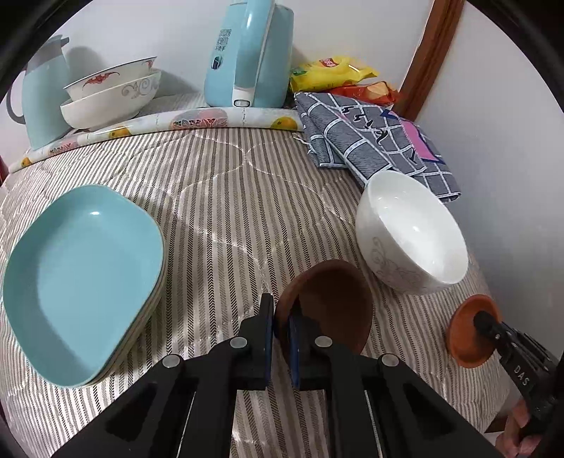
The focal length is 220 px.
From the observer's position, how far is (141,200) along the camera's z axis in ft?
0.585

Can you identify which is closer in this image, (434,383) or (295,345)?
(295,345)

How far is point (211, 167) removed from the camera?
22.0 centimetres

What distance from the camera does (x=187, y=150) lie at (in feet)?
0.760

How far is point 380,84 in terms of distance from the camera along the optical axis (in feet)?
0.892

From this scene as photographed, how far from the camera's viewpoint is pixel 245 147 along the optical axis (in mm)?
252

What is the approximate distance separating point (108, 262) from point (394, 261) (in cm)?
21.0

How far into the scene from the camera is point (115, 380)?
94 mm

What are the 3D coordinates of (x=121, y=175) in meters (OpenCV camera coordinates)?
(-0.180, -0.079, 0.192)

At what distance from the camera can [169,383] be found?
52 mm

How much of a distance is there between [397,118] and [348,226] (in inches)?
9.15

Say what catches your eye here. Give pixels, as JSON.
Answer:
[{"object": "brown wooden post", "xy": [428, 56]}]

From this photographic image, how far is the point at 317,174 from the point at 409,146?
0.590ft

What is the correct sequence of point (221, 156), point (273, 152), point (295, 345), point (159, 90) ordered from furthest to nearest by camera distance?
point (159, 90), point (273, 152), point (221, 156), point (295, 345)

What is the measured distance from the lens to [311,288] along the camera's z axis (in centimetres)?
13.1

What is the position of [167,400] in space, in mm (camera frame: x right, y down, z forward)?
(-33, 46, 45)

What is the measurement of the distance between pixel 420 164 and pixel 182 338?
37.7cm
